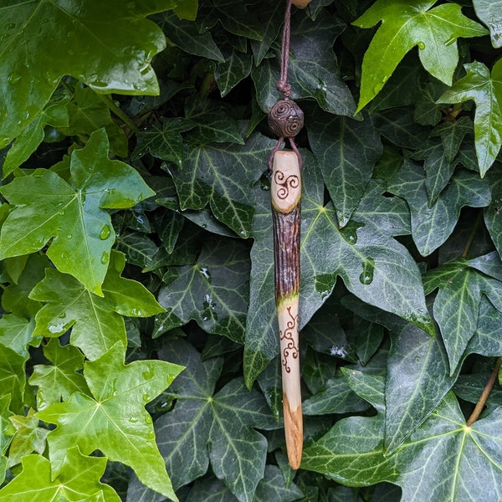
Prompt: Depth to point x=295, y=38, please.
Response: I'd say 34.9cm.

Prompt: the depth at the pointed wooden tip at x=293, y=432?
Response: Around 33.7cm.

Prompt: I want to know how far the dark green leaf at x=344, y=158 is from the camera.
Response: The camera is 35.8cm from the dark green leaf at x=344, y=158.

